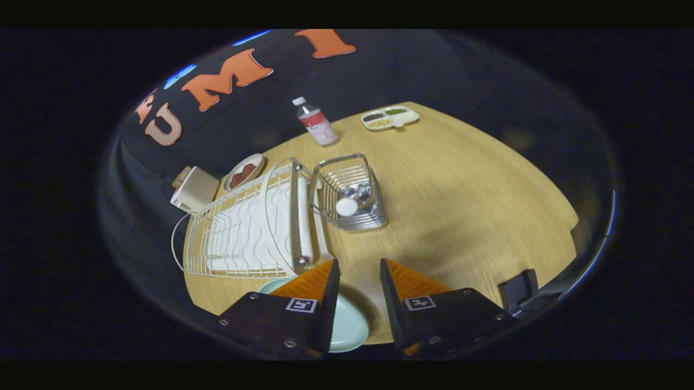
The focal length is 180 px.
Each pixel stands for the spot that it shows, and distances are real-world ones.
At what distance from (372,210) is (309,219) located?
0.468ft

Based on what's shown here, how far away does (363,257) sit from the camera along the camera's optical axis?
0.253m

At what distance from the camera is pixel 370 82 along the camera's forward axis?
0.489m

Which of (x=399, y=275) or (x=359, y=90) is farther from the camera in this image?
(x=359, y=90)

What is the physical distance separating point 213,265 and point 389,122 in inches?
25.36

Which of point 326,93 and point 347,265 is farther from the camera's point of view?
point 326,93

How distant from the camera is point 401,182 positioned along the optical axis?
31.2 centimetres

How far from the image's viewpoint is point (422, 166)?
1.047ft

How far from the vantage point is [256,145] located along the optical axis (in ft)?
1.950

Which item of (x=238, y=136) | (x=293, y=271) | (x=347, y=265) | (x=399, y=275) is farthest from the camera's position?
(x=238, y=136)

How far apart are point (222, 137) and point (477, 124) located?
1146 mm

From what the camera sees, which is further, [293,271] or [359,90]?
[359,90]

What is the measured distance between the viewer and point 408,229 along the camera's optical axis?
255mm

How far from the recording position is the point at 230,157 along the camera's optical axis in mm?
605

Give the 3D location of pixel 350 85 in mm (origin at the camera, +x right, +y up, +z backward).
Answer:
(-6, 465, -490)

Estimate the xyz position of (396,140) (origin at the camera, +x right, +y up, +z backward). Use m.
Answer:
(0.104, 0.168, -0.387)

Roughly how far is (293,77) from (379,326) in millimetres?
759

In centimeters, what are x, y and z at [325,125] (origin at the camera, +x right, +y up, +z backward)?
(-6.5, 21.4, -39.5)

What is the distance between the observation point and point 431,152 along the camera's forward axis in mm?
332

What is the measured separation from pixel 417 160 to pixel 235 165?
711mm

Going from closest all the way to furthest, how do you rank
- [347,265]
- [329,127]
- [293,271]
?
[293,271] < [347,265] < [329,127]

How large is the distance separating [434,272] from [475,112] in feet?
2.699

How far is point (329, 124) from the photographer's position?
0.402 metres
